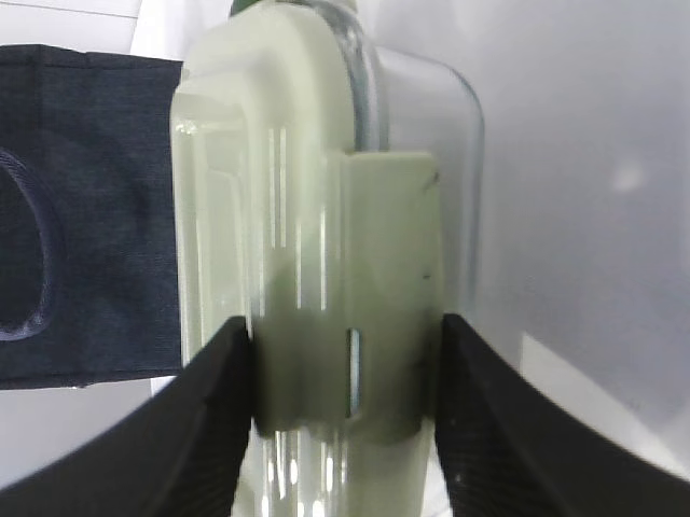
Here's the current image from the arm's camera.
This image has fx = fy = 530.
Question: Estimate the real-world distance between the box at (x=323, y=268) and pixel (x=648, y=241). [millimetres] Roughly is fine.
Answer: ~61 mm

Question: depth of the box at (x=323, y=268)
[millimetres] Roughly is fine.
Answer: ~96 mm

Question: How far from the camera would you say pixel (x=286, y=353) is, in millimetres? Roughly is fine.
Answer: ~103 mm

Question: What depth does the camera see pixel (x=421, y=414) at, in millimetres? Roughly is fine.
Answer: ~108 mm

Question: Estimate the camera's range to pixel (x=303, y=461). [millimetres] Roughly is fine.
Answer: ~106 mm

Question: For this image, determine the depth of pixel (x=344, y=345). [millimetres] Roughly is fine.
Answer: ~98 mm

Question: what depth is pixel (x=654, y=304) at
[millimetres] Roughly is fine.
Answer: ~99 mm

